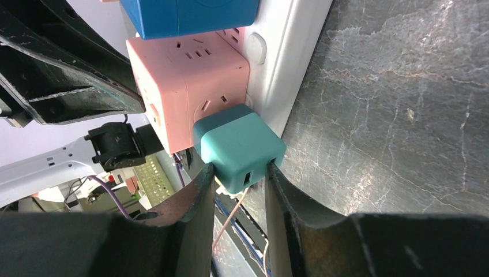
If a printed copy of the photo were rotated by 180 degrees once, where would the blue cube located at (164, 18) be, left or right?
Right
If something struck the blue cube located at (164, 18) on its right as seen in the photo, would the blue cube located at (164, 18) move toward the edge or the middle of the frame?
The edge
